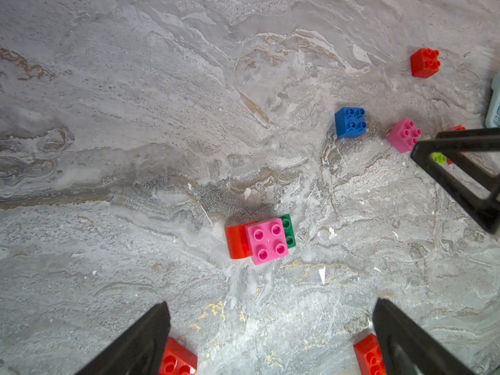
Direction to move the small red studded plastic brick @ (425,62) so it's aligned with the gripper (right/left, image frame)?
Left
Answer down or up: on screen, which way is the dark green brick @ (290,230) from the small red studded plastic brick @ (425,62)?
Down
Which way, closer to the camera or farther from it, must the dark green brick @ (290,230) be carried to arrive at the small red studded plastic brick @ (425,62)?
Farther
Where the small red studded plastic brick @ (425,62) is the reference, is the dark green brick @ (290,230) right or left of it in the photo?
Left
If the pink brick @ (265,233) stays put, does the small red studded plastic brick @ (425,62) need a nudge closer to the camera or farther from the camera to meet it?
Closer
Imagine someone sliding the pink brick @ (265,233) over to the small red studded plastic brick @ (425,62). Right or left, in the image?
Right
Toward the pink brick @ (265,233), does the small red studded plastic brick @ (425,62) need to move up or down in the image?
Down
